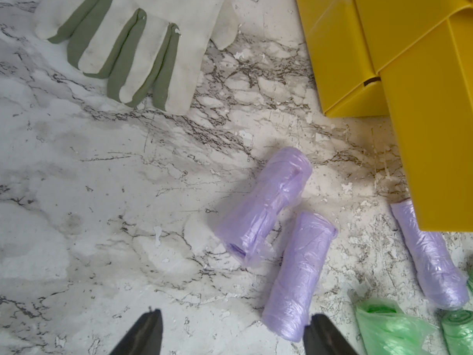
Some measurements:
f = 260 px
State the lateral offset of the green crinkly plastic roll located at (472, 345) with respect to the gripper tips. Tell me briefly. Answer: Maybe 23.0 cm to the right.
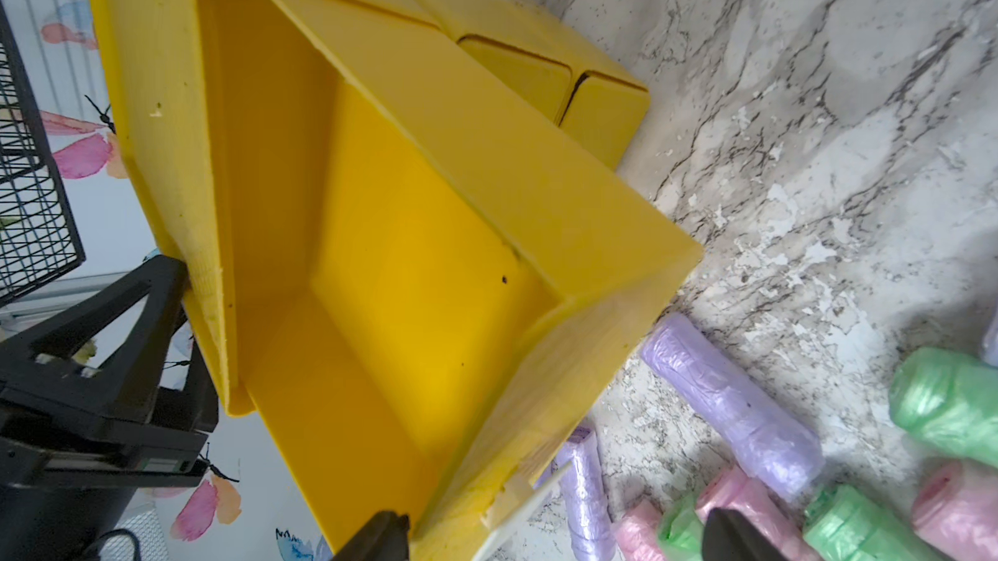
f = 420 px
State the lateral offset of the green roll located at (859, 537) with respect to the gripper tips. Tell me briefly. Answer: Maybe 15.4 cm to the right.
